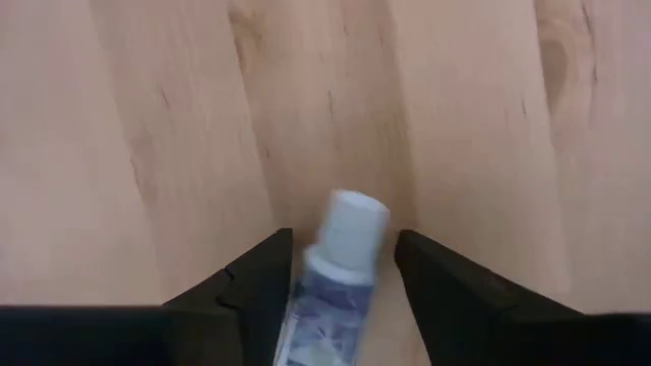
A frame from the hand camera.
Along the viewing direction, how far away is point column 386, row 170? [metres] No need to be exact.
about 0.10 metres
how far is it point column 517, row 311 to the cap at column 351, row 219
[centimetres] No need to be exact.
about 4 centimetres
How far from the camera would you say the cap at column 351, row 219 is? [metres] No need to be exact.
about 0.09 metres
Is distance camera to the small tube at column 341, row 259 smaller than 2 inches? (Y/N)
N
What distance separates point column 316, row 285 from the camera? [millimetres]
about 90 millimetres
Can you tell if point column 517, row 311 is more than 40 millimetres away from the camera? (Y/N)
Y
